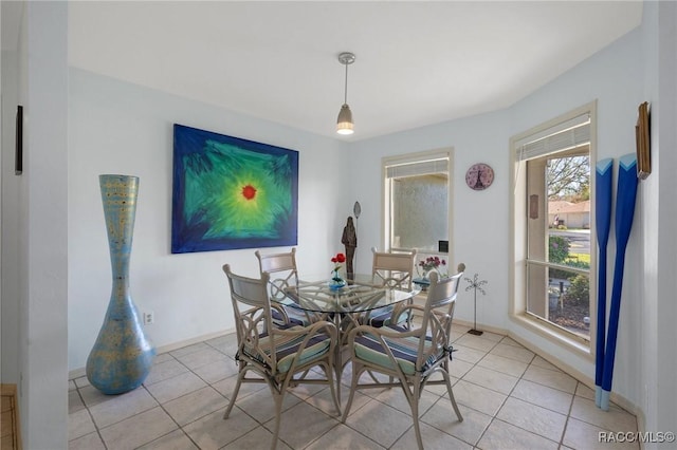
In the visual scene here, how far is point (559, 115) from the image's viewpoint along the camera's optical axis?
269 cm

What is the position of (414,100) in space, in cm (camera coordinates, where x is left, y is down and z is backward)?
(-79, -130, -324)

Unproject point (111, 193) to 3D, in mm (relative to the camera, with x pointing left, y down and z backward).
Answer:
(1622, -223, -2217)

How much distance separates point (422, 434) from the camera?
1868 mm

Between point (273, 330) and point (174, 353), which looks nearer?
point (273, 330)

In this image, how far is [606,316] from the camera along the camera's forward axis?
2.19 m

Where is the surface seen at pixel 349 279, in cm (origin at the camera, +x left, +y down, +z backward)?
(-11, 53, -303)

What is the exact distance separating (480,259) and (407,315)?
61.5 inches

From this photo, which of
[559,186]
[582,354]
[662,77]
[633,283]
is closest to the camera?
[662,77]

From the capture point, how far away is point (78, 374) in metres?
2.53

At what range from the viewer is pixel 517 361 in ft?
9.29

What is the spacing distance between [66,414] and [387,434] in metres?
1.63

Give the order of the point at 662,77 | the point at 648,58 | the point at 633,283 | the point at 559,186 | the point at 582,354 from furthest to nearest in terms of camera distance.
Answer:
the point at 559,186
the point at 582,354
the point at 633,283
the point at 648,58
the point at 662,77

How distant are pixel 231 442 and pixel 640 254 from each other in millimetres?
2761

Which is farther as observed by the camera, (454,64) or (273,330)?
(454,64)

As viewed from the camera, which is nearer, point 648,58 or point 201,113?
point 648,58

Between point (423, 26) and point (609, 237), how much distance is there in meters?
1.95

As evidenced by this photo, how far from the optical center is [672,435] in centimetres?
118

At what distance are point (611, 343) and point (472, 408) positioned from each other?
1.00m

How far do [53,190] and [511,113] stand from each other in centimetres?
389

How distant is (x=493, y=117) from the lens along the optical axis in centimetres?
354

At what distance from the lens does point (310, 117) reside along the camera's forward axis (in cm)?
374

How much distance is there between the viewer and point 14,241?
2.24 m
